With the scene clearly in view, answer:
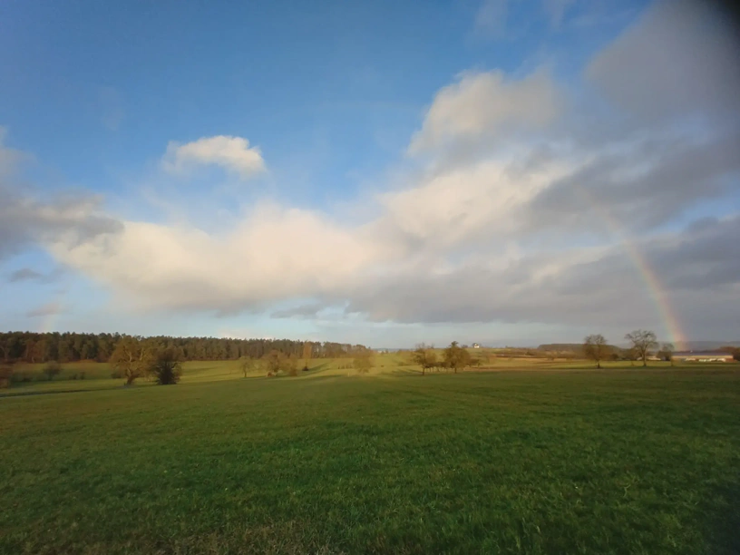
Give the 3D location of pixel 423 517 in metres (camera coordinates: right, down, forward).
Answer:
(1.15, 5.18, 8.40)

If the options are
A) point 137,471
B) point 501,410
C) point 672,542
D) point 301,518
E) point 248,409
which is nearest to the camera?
point 672,542

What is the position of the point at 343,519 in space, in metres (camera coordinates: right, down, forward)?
(-0.59, 5.31, 8.55)

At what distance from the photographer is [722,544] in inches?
258

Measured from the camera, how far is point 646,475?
10.6m

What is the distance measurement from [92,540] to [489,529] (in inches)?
322

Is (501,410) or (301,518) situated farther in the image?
(501,410)

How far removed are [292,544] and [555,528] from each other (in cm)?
504

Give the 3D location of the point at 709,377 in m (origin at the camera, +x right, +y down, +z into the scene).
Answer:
(43.11, 12.72, 49.38)

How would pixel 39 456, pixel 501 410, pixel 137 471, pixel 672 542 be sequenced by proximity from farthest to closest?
pixel 501 410 → pixel 39 456 → pixel 137 471 → pixel 672 542

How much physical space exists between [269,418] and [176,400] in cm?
2485

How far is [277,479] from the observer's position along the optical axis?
1212cm

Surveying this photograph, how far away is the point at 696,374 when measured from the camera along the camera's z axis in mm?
55812

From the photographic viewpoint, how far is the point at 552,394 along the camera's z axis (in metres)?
35.7

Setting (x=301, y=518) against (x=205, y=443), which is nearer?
(x=301, y=518)

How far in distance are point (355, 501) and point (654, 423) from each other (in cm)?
1697

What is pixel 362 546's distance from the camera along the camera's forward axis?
720 cm

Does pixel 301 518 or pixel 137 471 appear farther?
pixel 137 471

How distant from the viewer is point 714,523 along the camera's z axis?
7.36 m

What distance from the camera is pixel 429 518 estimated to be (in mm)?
8328

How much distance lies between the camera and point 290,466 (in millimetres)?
13656

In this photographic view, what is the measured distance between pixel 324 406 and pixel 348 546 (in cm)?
2756

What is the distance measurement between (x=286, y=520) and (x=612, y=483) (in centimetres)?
818
